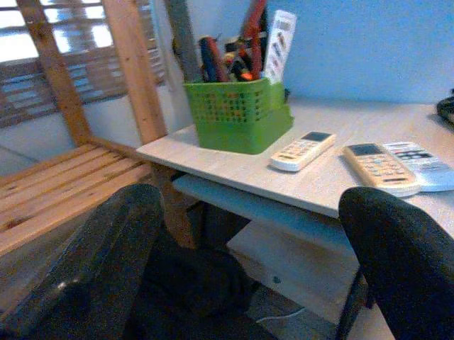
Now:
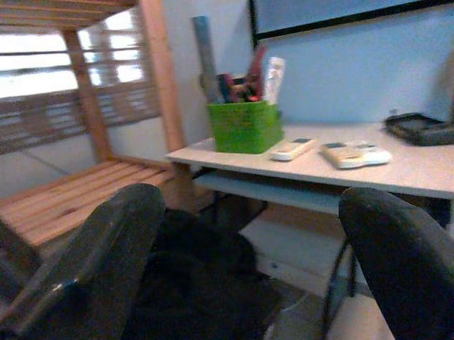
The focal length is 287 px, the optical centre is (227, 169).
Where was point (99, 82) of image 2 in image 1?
[68, 48]
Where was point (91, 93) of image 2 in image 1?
[58, 62]
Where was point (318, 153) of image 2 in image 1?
[341, 158]
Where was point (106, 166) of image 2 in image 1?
[81, 152]
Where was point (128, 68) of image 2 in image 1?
[105, 29]
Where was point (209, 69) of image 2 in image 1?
[184, 32]
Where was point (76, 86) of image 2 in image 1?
[36, 54]
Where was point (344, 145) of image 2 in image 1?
[381, 151]
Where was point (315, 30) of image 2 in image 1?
out of view
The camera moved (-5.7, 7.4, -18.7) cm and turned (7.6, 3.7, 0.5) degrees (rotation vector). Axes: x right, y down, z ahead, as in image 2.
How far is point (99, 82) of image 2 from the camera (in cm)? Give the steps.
Same point in image 1: (68, 48)
Lens distortion: small
With the camera's turn undone = (68, 48) rotated by (-7.6, -3.7, -0.5) degrees = (50, 88)
Disparity in x = 50 - 99 = -49 px
Pixels from centre = 50 - 227 = -177 px
Depth = (focal length × move right - pixels from centre × move ahead) / disparity = (287 × (-5.7) - (-177) × (-18.7)) / (-49) = (-1635.9 - 3309.9) / (-49) = -4945.8 / (-49) = 100.9 cm
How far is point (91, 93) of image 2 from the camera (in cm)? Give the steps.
Same point in image 1: (58, 62)
Lens distortion: small
With the camera's turn undone = (58, 62) rotated by (-7.6, -3.7, -0.5) degrees = (39, 102)
Disparity in x = 39 - 91 = -52 px
Pixels from centre = 39 - 227 = -188 px
Depth = (focal length × move right - pixels from centre × move ahead) / disparity = (287 × (-5.7) - (-188) × (-18.7)) / (-52) = (-1635.9 - 3515.6) / (-52) = -5151.5 / (-52) = 99.1 cm
